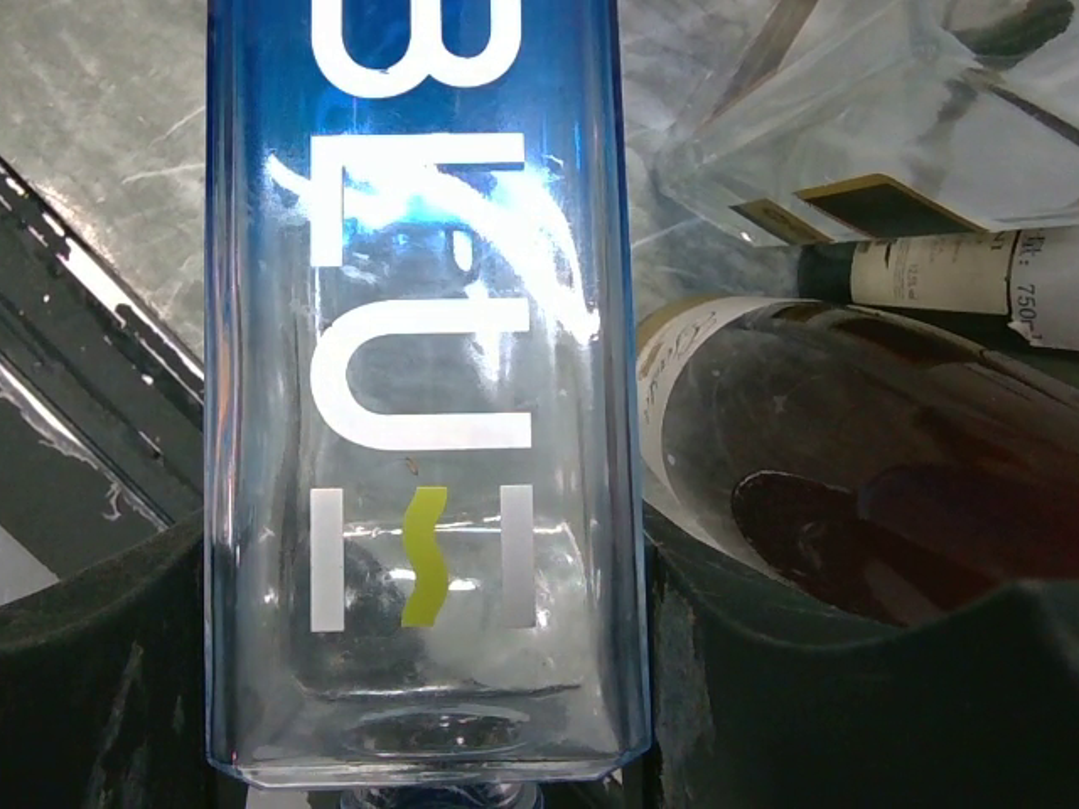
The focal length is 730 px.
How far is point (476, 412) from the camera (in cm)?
9.5
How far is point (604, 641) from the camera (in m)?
0.092
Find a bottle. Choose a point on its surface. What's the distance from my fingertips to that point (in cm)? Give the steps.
Where the fingertips would meet: at (445, 493), depth ≈ 14.9 cm
Bottle: at (427, 658), depth ≈ 9.0 cm
Forward = object depth - fingertip depth = 9.0 - 14.9 = -5.9 cm
Right of the fingertips ≈ 0.0 cm
Down from the fingertips ≈ 1.3 cm
Total distance = √(forward² + right² + down²) = √((-5.9)² + 0.0² + 1.3²) = 6.0 cm
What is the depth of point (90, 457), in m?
0.318
